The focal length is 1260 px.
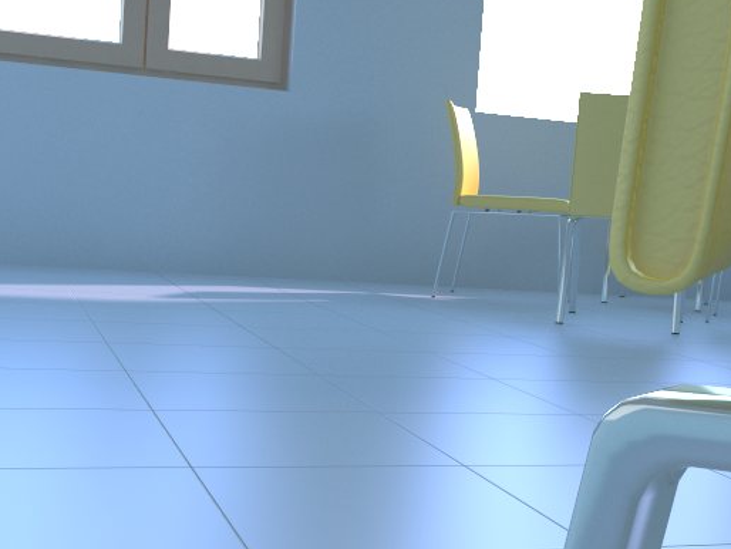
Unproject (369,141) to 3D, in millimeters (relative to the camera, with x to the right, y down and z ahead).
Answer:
(17, -519, 4981)

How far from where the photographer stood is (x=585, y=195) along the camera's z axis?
12.4ft

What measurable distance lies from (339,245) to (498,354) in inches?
84.6

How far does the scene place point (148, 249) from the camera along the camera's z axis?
4.78 m

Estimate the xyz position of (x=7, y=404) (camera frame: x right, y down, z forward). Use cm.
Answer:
(-52, 19, 188)

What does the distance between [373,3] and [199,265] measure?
1.21 meters

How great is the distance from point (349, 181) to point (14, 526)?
3.79 metres

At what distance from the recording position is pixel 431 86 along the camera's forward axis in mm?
5032

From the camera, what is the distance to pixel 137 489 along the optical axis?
1410 millimetres

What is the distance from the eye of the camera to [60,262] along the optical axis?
470cm

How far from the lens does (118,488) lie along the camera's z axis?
4.64 ft

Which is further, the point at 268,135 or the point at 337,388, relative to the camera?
the point at 268,135

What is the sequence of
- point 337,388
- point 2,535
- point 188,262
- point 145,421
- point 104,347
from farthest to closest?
point 188,262
point 104,347
point 337,388
point 145,421
point 2,535

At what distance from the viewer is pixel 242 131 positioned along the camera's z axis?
4844 mm

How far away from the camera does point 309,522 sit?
1.31 m

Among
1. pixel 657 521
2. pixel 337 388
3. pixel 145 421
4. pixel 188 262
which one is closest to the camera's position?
pixel 657 521

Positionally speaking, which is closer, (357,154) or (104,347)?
(104,347)

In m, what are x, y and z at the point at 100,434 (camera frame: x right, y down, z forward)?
(-0.35, 0.21, 1.70)

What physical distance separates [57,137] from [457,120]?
1433mm

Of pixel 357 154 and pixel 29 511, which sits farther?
pixel 357 154

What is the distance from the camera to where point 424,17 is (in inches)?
197

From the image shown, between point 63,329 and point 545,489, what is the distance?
159cm

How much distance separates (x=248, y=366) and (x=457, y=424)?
621mm
